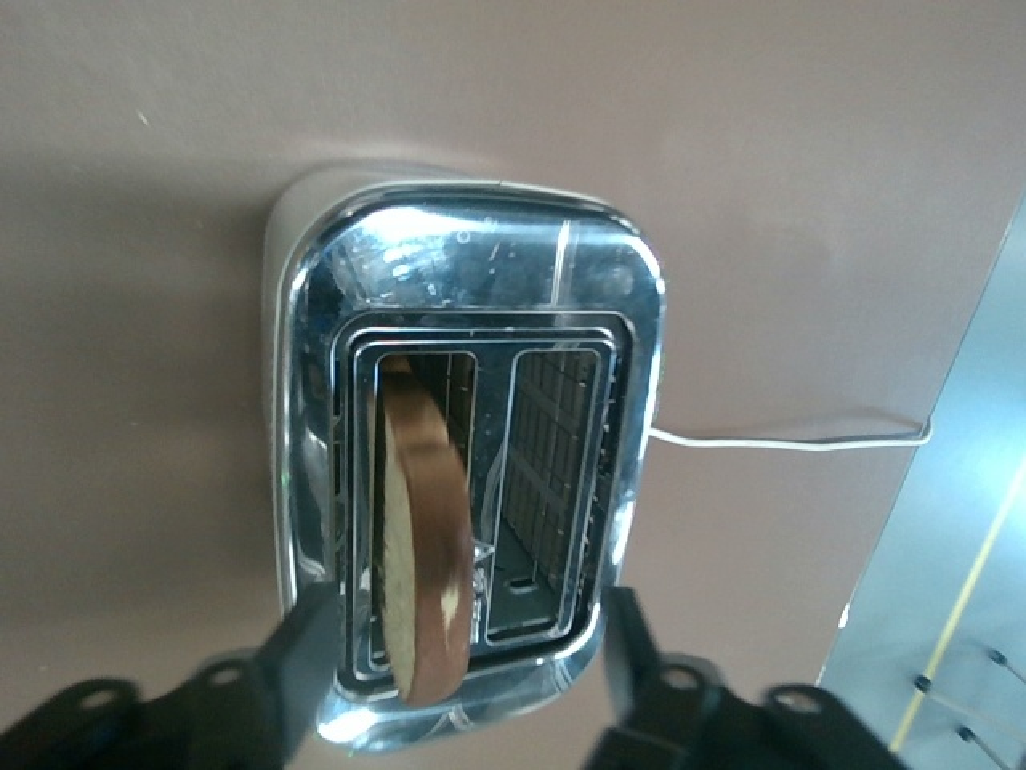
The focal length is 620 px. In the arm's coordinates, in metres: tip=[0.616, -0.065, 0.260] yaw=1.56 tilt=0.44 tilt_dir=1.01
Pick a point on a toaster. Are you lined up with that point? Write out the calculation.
Toaster: pixel (465, 281)
Going straight down, the gripper lands at: (462, 588)
Offset right in the picture ≈ 0.026 m
Offset up in the picture ≈ 0.073 m
Picture right, in the arm's axes = (cos(yaw), sin(yaw)) = (cos(1.56), sin(1.56)) = (0.011, 1.000)
Picture up, in the arm's axes = (-sin(yaw), cos(yaw)) = (-1.000, 0.011)
Move = offset right × picture right + offset up × picture up = 0.026 × (0.011, 1.000) + 0.073 × (-1.000, 0.011) = (-0.073, 0.027) m
New position = tip + move = (0.616, -0.065) + (-0.073, 0.027) = (0.543, -0.038) m
Distance to move = √((-0.073)² + 0.027²) = 0.078 m
Lined up (within 0.02 m)? 0.078 ≥ 0.02, so no
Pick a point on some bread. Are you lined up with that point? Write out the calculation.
Bread: pixel (424, 546)
Going straight down, the gripper lands at: (462, 588)
Offset right in the picture ≈ -0.008 m
Offset up in the picture ≈ 0.010 m
Picture right, in the arm's axes = (cos(yaw), sin(yaw)) = (cos(1.56), sin(1.56)) = (0.011, 1.000)
Picture up, in the arm's axes = (-sin(yaw), cos(yaw)) = (-1.000, 0.011)
Move = offset right × picture right + offset up × picture up = -0.008 × (0.011, 1.000) + 0.010 × (-1.000, 0.011) = (-0.010, -0.008) m
New position = tip + move = (0.616, -0.065) + (-0.010, -0.008) = (0.606, -0.073) m
Distance to move = √((-0.010)² + (-0.008)²) = 0.013 m
Lined up (within 0.02 m)? 0.013 < 0.02, so yes
